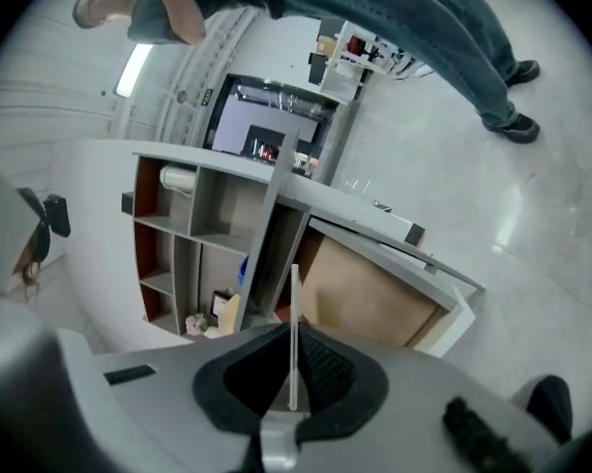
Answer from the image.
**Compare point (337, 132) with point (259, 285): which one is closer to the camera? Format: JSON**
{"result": "point (259, 285)"}

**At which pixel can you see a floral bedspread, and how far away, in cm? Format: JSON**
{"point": null, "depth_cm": null}

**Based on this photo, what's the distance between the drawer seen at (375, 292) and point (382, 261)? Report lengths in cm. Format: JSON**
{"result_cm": 6.7}

